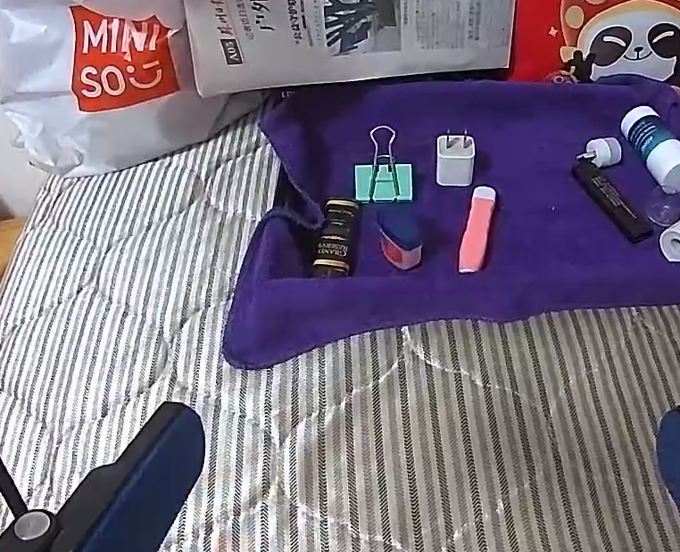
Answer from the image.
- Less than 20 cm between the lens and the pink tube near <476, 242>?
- no
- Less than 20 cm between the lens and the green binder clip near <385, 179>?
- no
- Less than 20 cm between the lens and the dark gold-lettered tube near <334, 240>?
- no
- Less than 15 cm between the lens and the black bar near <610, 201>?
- no
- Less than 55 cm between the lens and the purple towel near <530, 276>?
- yes
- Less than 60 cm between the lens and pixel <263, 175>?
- yes
